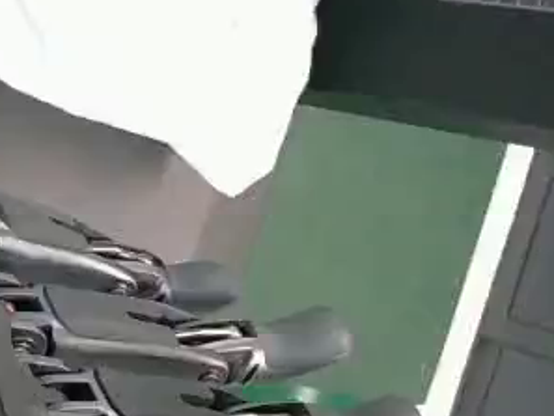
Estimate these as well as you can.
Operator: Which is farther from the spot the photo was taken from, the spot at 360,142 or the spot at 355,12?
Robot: In this photo, of the spot at 360,142 and the spot at 355,12, the more distant one is the spot at 360,142.
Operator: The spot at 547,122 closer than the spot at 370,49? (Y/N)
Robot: Y.
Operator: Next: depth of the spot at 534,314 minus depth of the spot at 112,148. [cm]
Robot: Subtracting the depth of the spot at 112,148 from that of the spot at 534,314 gives 246.2 cm.
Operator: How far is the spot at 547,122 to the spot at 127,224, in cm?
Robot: From the spot at 547,122 to the spot at 127,224 it is 20.3 cm.
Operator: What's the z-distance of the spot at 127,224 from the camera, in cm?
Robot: From the viewpoint of this photo, the spot at 127,224 is 39.6 cm away.
